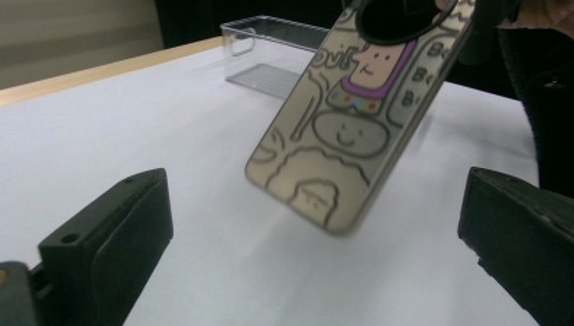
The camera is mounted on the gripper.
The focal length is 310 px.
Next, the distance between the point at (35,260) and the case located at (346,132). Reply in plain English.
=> In the real scene, the point at (35,260) and the case located at (346,132) are separated by 20.3 centimeters, point to point.
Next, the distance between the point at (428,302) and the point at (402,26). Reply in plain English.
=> In the real scene, the point at (428,302) and the point at (402,26) are separated by 16.6 centimeters, point to point.
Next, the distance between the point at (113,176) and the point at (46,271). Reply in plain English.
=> In the real scene, the point at (113,176) and the point at (46,271) are separated by 22.9 centimeters, point to point.
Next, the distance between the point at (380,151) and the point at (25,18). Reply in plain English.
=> In the real scene, the point at (380,151) and the point at (25,18) are separated by 157.2 centimeters, point to point.
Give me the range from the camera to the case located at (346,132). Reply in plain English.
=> From the viewpoint of this photo, the case located at (346,132) is 16.6 centimeters away.
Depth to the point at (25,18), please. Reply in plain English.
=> The distance between the lens and the point at (25,18) is 118.4 centimeters.
